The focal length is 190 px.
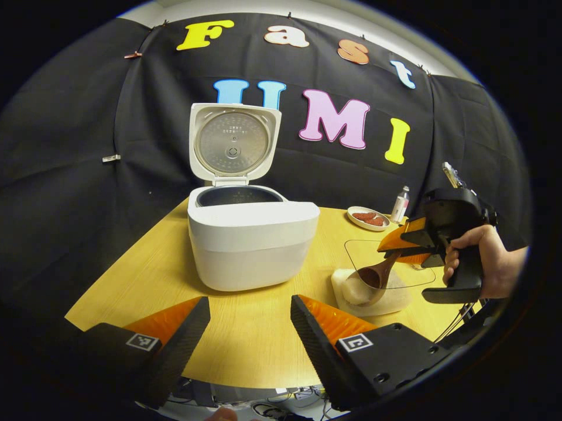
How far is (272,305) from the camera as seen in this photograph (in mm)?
323

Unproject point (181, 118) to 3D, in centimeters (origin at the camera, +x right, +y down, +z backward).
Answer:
(-43.6, -49.5, -68.3)

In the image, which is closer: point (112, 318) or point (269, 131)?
point (112, 318)

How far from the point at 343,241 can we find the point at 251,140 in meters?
0.470

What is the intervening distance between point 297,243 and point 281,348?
0.703 ft

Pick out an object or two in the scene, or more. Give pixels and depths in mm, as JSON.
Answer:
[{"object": "table", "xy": [154, 275], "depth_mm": 326}]

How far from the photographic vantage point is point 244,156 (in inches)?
19.90

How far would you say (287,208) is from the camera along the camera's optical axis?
319mm

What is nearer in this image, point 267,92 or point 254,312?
point 254,312

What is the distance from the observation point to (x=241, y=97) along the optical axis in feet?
2.276

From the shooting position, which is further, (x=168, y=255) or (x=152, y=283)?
(x=168, y=255)

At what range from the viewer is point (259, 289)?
36.2cm

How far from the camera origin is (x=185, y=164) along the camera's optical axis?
2.584 ft

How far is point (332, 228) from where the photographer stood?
0.696 meters

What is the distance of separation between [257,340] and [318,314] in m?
0.213

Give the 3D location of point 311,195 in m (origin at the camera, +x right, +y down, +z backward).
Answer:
(0.152, -0.088, -0.925)

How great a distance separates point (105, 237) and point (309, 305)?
3.260 ft

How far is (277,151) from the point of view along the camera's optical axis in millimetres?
823
